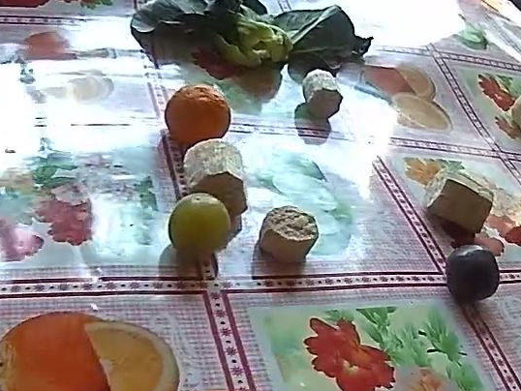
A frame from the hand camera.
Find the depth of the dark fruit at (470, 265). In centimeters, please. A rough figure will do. 26
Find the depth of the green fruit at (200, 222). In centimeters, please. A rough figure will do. 24
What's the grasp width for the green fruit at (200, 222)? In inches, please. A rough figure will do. 1
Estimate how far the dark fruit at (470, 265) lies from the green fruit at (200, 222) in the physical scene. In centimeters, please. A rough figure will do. 13
